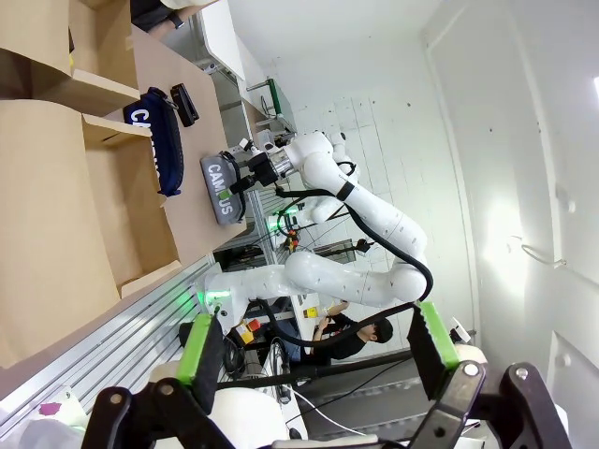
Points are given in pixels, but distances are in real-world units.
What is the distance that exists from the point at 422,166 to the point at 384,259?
3.456 ft

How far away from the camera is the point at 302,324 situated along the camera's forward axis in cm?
200.5

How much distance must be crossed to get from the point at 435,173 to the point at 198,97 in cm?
281.9

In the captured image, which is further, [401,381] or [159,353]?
[401,381]

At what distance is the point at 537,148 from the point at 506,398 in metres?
2.272

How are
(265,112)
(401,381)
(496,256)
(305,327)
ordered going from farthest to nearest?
(401,381) → (496,256) → (265,112) → (305,327)

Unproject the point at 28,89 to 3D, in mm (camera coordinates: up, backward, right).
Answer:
(193, -330, -373)

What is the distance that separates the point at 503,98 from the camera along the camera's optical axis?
1.958 m

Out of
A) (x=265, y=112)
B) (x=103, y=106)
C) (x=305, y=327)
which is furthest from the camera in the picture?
(x=265, y=112)

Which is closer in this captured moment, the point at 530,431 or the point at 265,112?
the point at 530,431

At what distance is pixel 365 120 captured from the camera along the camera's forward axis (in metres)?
3.210

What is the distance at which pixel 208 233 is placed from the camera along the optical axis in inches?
35.11

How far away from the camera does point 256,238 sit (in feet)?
6.953

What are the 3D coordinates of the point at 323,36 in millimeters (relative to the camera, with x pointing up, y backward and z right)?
(1780, -2787, 221)

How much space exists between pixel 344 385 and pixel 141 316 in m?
3.070

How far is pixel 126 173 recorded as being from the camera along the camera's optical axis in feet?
1.719

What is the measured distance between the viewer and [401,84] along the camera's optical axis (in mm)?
3097

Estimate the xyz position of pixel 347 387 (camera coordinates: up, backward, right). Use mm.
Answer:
(-1675, -3308, 511)

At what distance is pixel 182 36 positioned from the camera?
1865mm

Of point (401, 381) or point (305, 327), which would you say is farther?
point (401, 381)

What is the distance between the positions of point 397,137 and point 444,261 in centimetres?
139.6

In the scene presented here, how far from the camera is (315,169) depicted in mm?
898

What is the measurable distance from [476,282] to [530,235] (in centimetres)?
139.4
